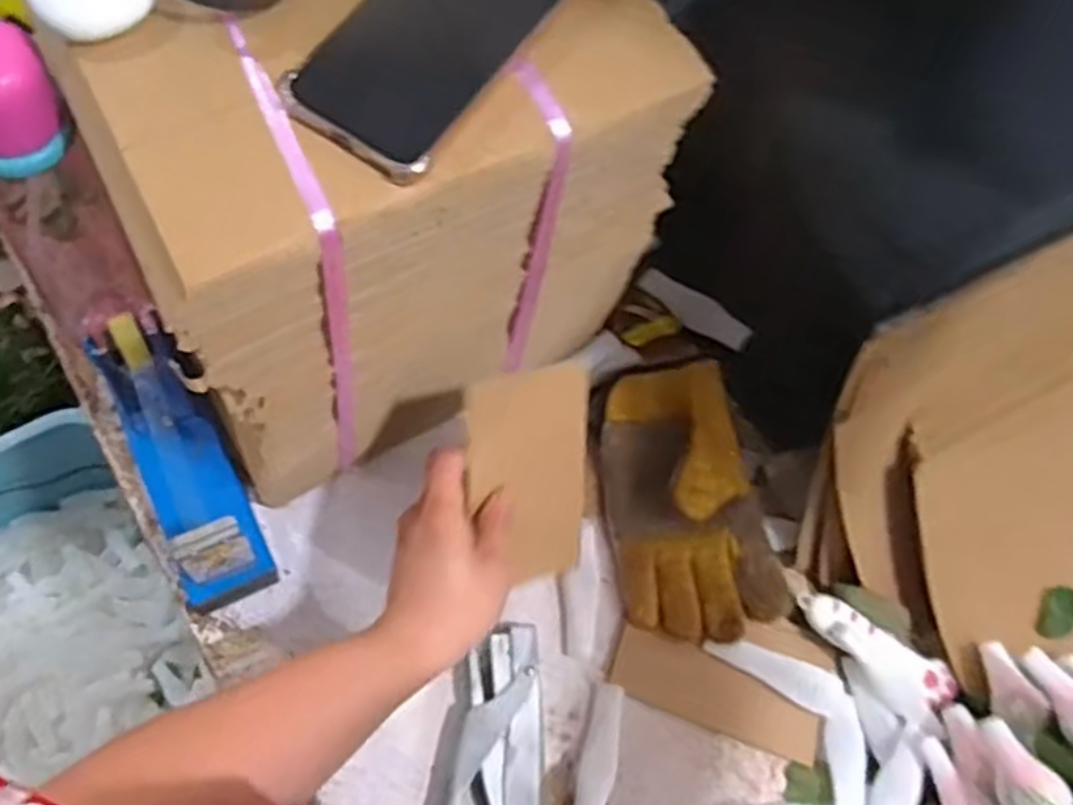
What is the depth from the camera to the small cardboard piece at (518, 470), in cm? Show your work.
Opposite edges: (524, 372), (537, 580)
True size parallel to the image plane ≈ 12.2 cm
Apparent size = √((537 − 524)² + (580 − 372)²) = 208 px
Focal length ≈ 900 px
Distance = focal length × true size ÷ apparent size = 900 × 12.2 ÷ 208 = 52.8 cm
